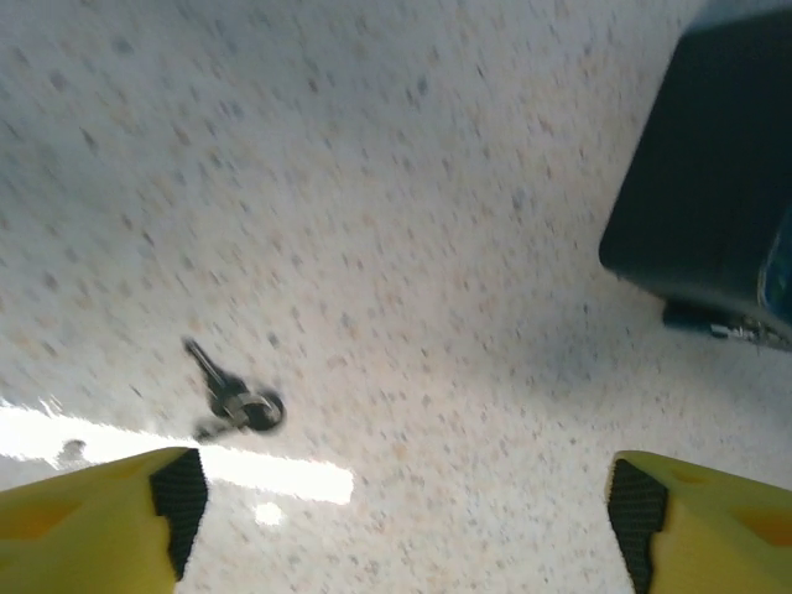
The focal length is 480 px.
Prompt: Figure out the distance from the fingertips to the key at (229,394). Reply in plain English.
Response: The gap is 9.0 cm.

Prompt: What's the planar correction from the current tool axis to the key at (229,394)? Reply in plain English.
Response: The gripper should go 5.9 cm left and 3.1 cm down.

